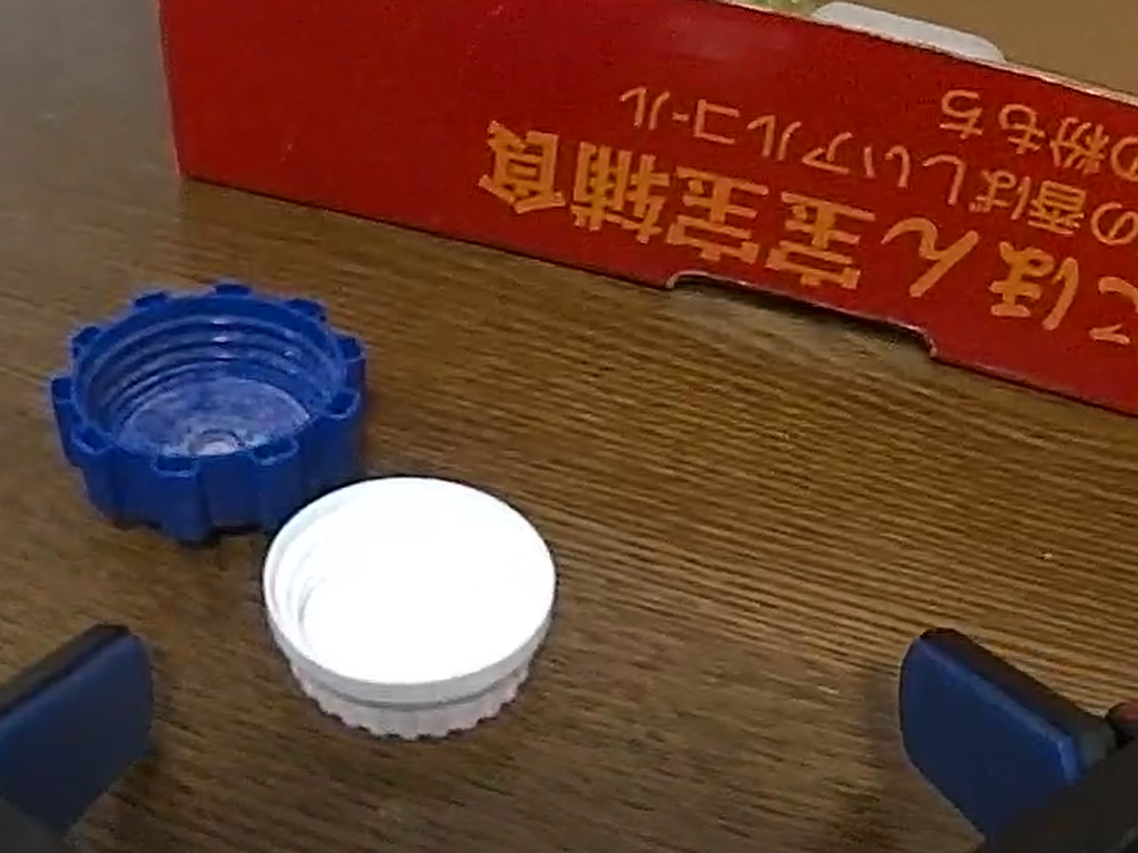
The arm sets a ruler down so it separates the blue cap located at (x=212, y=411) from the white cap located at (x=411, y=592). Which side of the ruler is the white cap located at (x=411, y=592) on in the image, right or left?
Right.
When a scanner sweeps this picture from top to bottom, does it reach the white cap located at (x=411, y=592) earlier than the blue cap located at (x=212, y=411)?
No.
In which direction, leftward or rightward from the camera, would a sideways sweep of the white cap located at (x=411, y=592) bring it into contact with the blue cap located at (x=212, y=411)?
Leftward.
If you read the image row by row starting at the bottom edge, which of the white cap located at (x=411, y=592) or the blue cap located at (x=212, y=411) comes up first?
The white cap.
